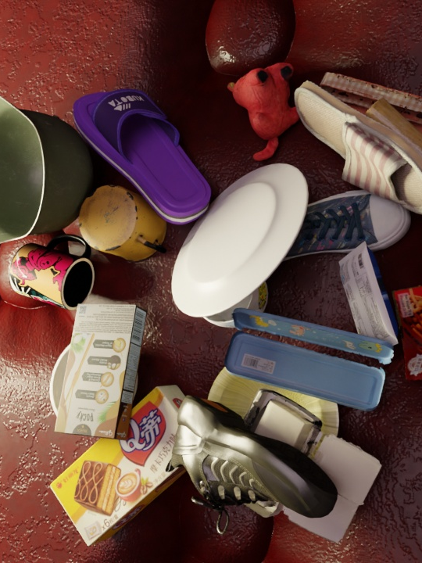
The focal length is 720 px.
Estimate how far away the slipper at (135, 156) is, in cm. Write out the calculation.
Opposite edges: (85, 95), (202, 214)
Real span across the line of sight ≈ 24.0 cm
Span in the image = sqrt((202 - 85)^2 + (214 - 95)^2) = 167 px
Depth = focal length * real span / span in the image = 720 * 24.0 / 167 = 103.5 cm
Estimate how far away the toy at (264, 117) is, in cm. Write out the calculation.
Opposite edges: (244, 74), (273, 155)
Real span across the line of sight ≈ 12.2 cm
Span in the image = sqrt((273 - 244)^2 + (155 - 74)^2) = 86 px
Depth = focal length * real span / span in the image = 720 * 12.2 / 86 = 102.1 cm
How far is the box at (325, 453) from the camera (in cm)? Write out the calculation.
Opposite edges: (244, 418), (363, 502)
Real span across the line of sight ≈ 18.5 cm
Span in the image = sqrt((363 - 244)^2 + (502 - 418)^2) = 146 px
Depth = focal length * real span / span in the image = 720 * 18.5 / 146 = 91.2 cm
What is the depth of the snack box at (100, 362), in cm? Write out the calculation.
Opposite edges: (114, 304), (90, 436)
Real span across the line of sight ≈ 19.2 cm
Span in the image = sqrt((114 - 90)^2 + (436 - 304)^2) = 134 px
Depth = focal length * real span / span in the image = 720 * 19.2 / 134 = 103.2 cm
